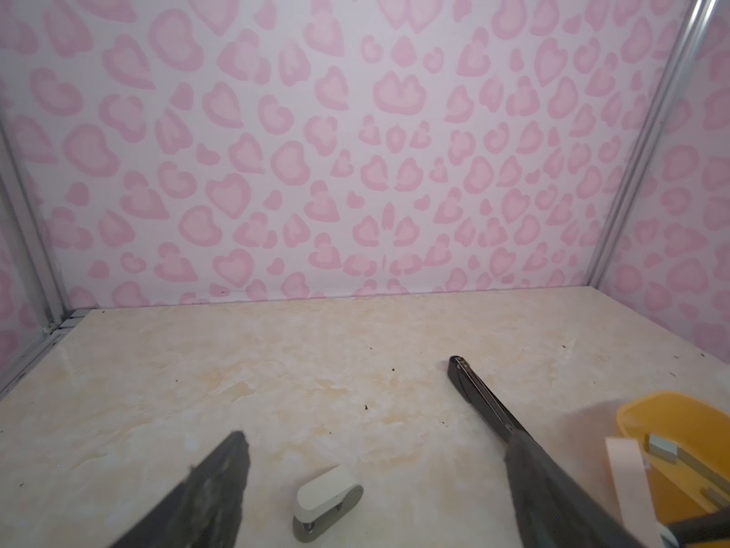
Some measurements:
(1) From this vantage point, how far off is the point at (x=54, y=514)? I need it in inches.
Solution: approximately 10.9 in
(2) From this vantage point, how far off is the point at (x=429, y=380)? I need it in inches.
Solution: approximately 17.8 in
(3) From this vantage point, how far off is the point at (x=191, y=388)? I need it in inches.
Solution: approximately 16.1 in
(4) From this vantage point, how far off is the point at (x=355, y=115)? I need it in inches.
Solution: approximately 21.9 in
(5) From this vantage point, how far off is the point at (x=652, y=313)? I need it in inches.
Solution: approximately 27.6 in
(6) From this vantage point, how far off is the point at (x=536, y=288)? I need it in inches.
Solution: approximately 29.7 in
